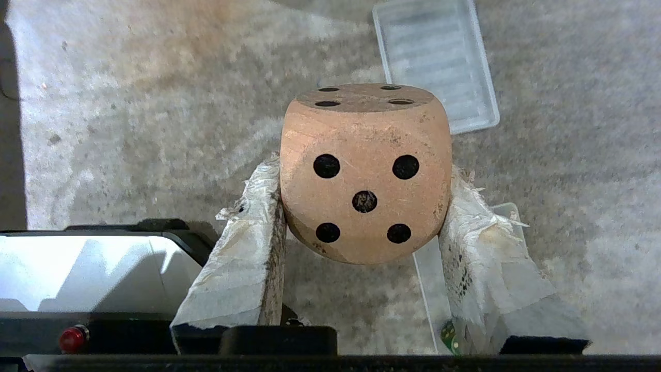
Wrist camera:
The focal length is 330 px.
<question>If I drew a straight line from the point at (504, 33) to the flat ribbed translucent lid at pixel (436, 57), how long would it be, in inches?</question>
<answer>It comes to 5.3 inches.</answer>
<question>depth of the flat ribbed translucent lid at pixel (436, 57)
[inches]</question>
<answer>The camera is 24.4 inches from the flat ribbed translucent lid at pixel (436, 57).</answer>
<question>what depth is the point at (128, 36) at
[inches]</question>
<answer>Estimated at 26.3 inches.</answer>
